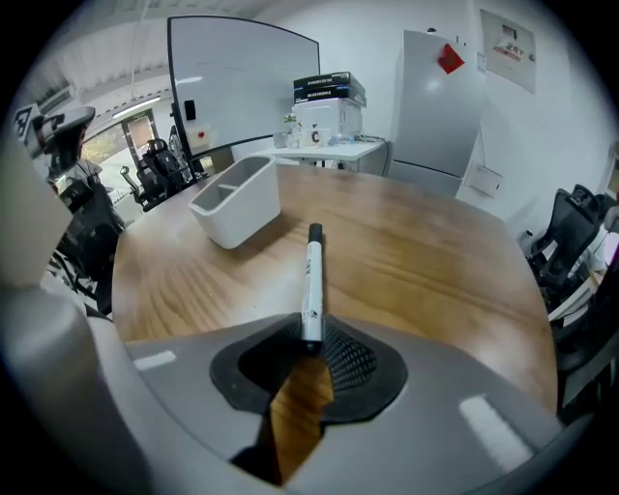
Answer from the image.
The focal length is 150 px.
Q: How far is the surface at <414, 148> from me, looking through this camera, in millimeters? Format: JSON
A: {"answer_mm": 696}
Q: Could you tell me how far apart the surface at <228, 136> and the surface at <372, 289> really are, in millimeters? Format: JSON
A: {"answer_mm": 1057}
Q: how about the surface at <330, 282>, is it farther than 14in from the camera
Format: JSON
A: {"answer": false}
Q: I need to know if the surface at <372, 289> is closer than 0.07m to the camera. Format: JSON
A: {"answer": false}
